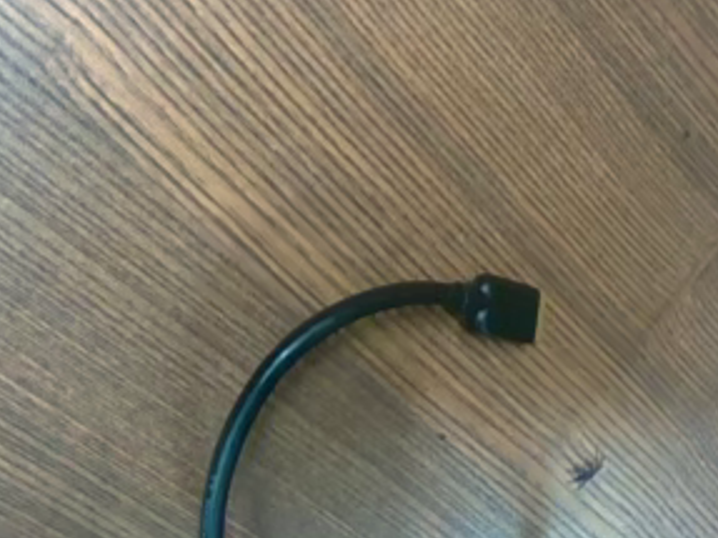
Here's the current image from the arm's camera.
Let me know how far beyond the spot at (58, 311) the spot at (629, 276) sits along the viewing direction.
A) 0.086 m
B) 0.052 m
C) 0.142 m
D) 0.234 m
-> B
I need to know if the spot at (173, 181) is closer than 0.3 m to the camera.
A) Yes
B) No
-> A
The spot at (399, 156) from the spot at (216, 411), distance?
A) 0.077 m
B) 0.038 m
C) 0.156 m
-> A
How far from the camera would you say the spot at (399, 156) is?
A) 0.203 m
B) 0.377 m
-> A
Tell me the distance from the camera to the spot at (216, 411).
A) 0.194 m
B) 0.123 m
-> A
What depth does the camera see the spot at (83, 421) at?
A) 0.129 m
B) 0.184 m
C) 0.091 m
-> B
